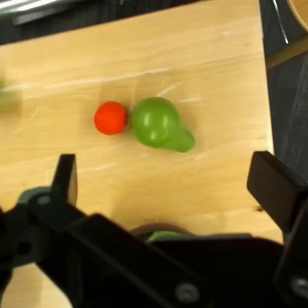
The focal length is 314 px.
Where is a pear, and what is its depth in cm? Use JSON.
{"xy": [157, 124], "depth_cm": 38.7}
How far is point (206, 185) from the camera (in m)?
0.46
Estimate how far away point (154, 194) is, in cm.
46.8
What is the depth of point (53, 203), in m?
0.11
